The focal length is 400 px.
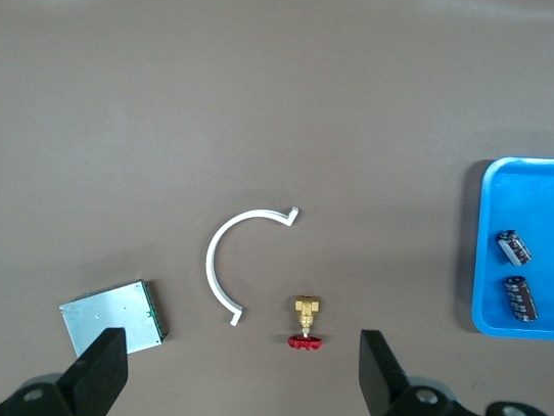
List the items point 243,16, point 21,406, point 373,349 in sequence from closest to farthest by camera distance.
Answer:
point 21,406, point 373,349, point 243,16

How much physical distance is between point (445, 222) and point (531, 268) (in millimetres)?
149

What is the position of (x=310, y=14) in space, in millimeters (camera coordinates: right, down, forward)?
(49, -286, 581)

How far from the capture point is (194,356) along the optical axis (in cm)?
62.1

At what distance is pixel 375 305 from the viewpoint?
0.614 m

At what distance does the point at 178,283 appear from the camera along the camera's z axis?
61.2cm

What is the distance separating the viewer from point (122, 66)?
0.587 m

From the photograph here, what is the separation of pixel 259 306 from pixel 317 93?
1.099 feet

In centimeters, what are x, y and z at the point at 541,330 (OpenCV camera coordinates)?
(38.6, 17.9, 58.6)

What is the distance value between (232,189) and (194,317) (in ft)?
0.682

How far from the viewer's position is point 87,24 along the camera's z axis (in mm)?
582

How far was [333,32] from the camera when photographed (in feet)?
1.912

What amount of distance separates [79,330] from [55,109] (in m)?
0.335

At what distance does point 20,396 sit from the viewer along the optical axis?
10.5 cm

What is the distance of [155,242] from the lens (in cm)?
60.7

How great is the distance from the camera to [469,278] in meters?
0.612

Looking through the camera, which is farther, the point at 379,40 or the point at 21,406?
the point at 379,40

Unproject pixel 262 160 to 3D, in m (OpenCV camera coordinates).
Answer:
(-0.023, -0.071, 0.597)

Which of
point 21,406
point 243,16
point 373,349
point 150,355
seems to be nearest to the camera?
point 21,406

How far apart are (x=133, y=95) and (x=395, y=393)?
583 millimetres

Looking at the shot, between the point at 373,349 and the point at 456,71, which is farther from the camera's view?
the point at 456,71

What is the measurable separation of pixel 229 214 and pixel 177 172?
102 mm

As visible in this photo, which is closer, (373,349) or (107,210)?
(373,349)
